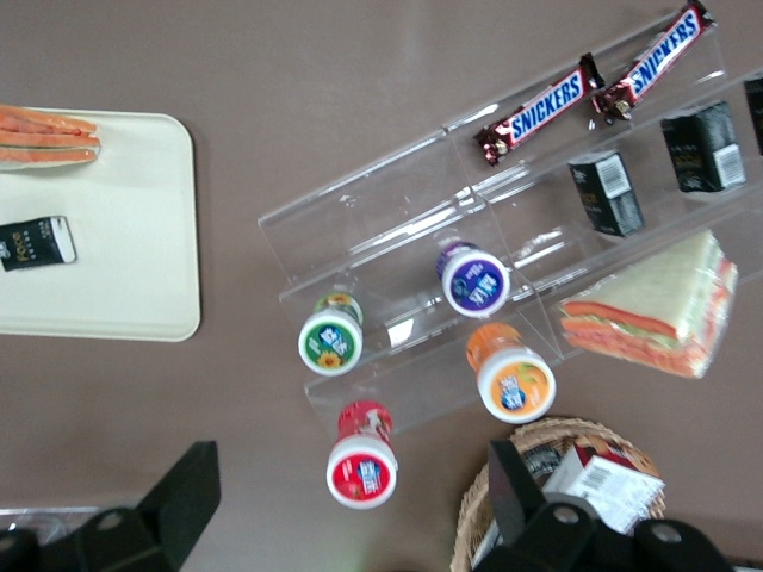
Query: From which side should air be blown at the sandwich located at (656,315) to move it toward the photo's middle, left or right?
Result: right
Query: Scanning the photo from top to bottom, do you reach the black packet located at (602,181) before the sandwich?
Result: yes
